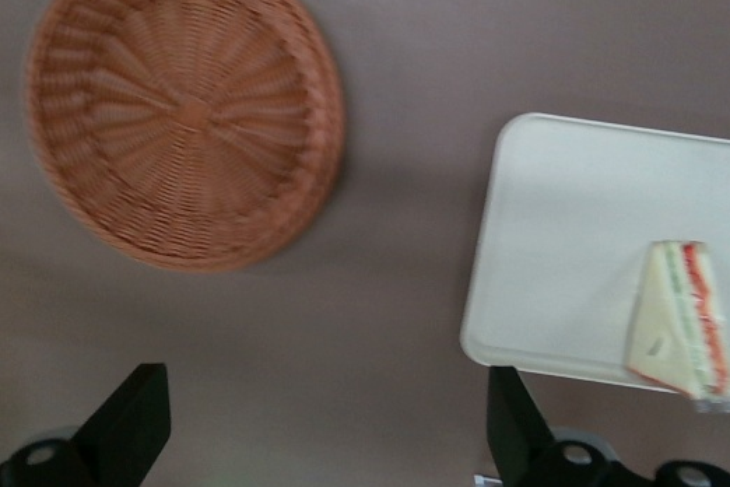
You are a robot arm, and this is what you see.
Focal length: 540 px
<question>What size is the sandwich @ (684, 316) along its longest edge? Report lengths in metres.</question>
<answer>0.140 metres</answer>
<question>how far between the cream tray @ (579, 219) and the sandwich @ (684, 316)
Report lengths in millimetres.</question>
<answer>131 millimetres</answer>
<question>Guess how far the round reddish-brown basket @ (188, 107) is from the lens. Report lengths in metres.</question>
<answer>0.519 metres</answer>
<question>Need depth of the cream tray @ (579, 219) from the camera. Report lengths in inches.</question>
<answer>21.0 inches</answer>
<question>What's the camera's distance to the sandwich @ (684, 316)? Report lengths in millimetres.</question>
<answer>509 millimetres</answer>
